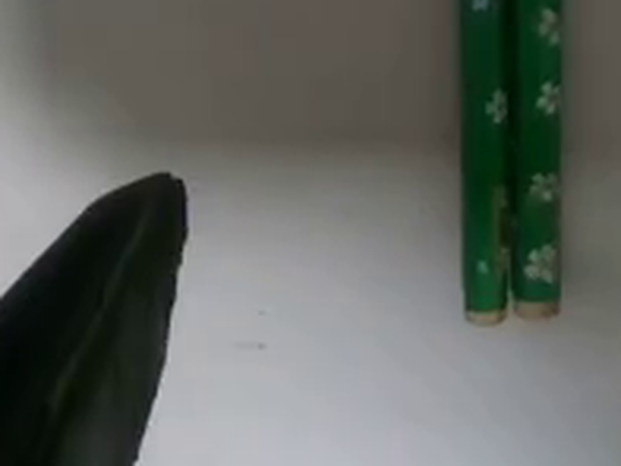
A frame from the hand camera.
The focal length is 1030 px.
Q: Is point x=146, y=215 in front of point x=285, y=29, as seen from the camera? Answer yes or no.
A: yes
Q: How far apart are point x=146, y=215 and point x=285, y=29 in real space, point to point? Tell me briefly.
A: Just about 0.04 m.
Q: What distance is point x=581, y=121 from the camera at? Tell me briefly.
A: Somewhere near 0.14 m.
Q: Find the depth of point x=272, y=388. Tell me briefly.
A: About 0.16 m.
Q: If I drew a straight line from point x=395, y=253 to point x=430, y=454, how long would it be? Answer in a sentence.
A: It's about 0.03 m.
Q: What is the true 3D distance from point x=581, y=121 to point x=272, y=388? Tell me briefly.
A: About 0.06 m.
